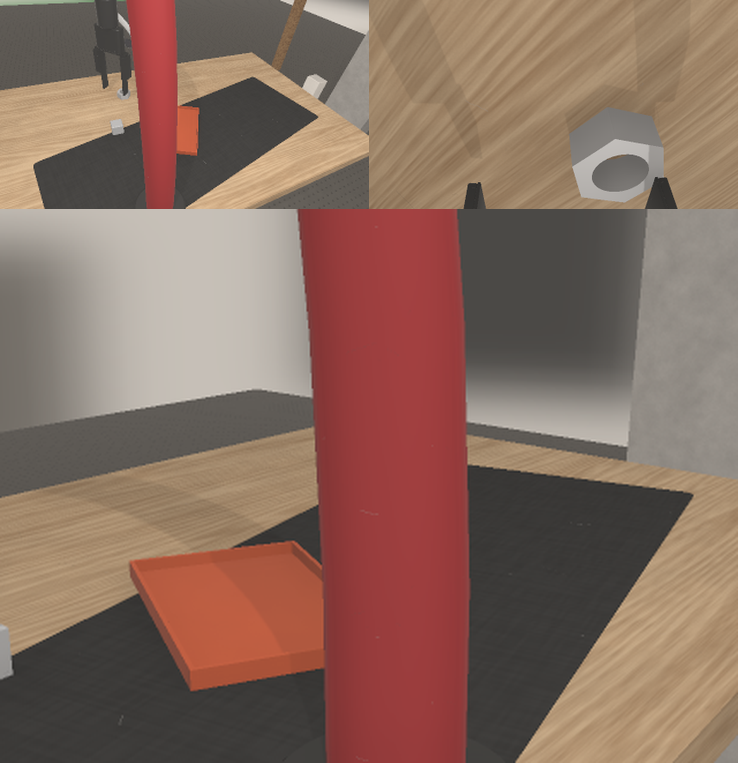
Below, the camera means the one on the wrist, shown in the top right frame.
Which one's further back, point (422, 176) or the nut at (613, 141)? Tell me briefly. Point (422, 176), it's more distant.
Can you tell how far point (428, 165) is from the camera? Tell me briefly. About 14.4 centimeters.
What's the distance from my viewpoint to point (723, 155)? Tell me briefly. The depth is 14.7 centimeters.
